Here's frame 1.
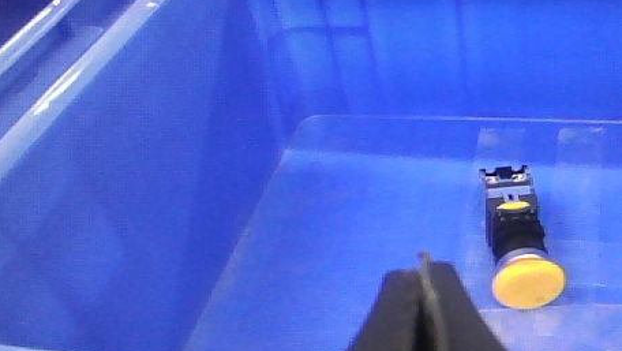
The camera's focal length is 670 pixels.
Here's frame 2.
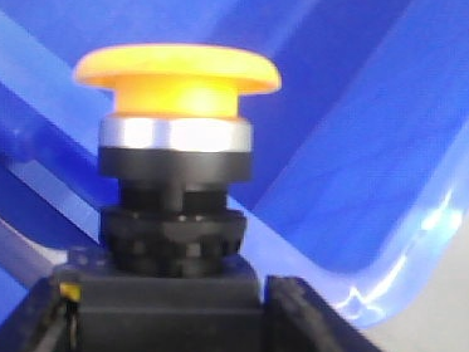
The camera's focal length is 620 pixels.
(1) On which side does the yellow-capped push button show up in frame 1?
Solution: Right.
